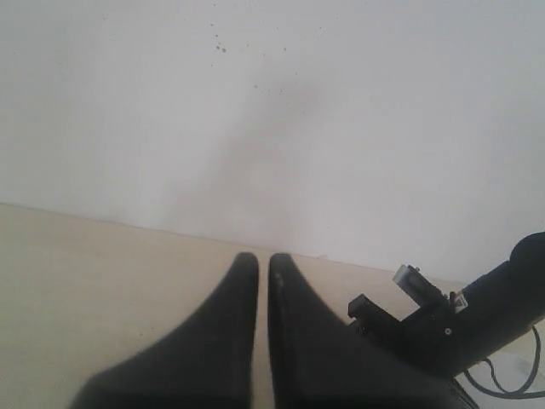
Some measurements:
Q: Is the spot at pixel <347, 267> nearer to the camera than the spot at pixel <18, 20>, or the other way round?
A) the spot at pixel <347, 267>
B) the spot at pixel <18, 20>
A: B
Q: Compare the depth of the spot at pixel <194, 37> and the spot at pixel <169, 222>; which is closer to the camera?
A) the spot at pixel <169, 222>
B) the spot at pixel <194, 37>
A: B
Q: Find the depth of the spot at pixel <91, 221>.
A) 3352 millimetres
B) 1533 millimetres
C) 701 millimetres
D) 321 millimetres
A: C
Q: Find the depth of the spot at pixel <224, 204>.
A) 354 millimetres
B) 746 millimetres
C) 80 millimetres
D) 168 millimetres
A: B
Q: Tell me the distance from the camera to the spot at pixel <232, 204>.
A) 748 millimetres
B) 450 millimetres
A: A
Q: Distance of the spot at pixel <18, 20> relative to the spot at pixel <224, 204>?
A) 406 millimetres
B) 224 millimetres
C) 68 millimetres
D) 123 millimetres
A: A
